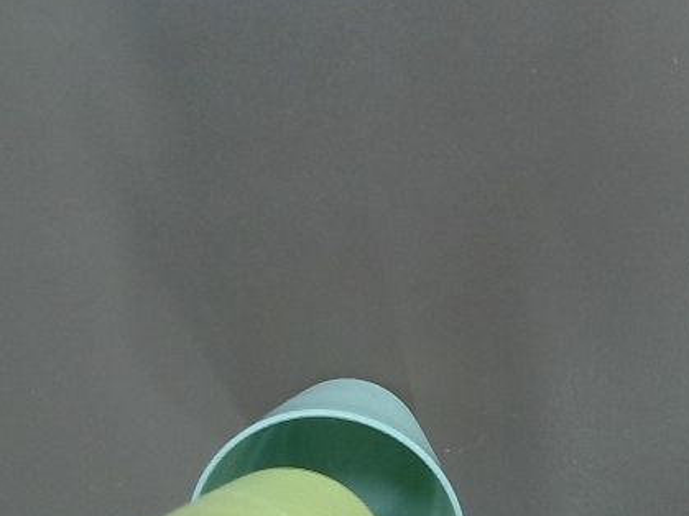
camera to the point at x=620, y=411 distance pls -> approx. 0.288 metres
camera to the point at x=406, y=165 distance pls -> approx. 0.289 metres
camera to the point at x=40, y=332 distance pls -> approx. 0.305 metres
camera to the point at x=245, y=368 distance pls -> approx. 0.299 metres
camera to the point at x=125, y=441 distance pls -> approx. 0.305 metres
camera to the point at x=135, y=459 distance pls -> approx. 0.305 metres
